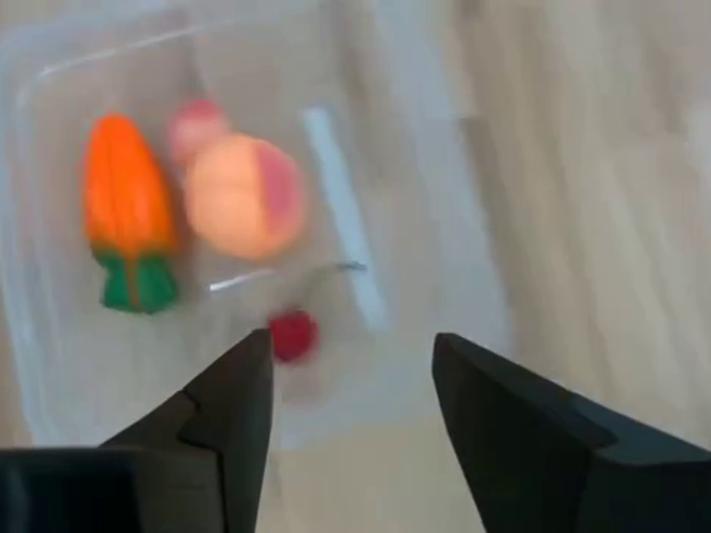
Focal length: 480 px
How far should the hand move laterally to line up with the red cherry @ x=294, y=326?

Left: 0.014 m

How far must I push the gripper forward so the fingertips line up with the red cherry @ x=294, y=326?

0.104 m

